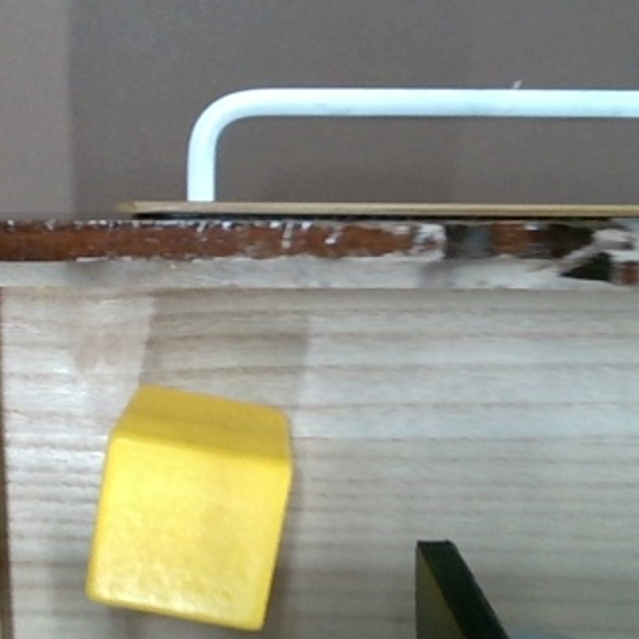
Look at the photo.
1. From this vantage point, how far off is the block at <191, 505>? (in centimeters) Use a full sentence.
The z-distance from the camera to the block at <191, 505> is 20.0 cm.
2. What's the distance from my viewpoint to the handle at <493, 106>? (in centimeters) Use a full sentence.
From the viewpoint of this photo, the handle at <493, 106> is 19.6 cm away.
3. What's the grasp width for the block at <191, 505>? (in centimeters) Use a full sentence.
For the block at <191, 505>, the width is 5.0 cm.
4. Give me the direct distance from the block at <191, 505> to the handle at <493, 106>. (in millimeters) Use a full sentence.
The handle at <493, 106> lies at a distance from the block at <191, 505> of about 132 mm.
